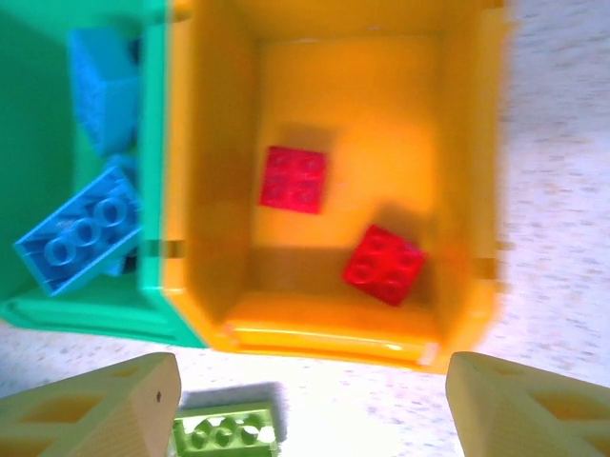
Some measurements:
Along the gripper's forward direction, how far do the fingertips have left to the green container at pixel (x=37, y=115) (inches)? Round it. 6 inches
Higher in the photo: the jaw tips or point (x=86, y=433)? the jaw tips
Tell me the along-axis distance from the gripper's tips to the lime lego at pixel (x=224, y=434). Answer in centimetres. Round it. 8 centimetres
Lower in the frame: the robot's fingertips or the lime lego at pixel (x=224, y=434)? the lime lego at pixel (x=224, y=434)
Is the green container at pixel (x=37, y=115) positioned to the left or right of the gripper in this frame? left
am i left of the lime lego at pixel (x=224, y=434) no
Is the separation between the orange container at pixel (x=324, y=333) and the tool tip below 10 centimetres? yes
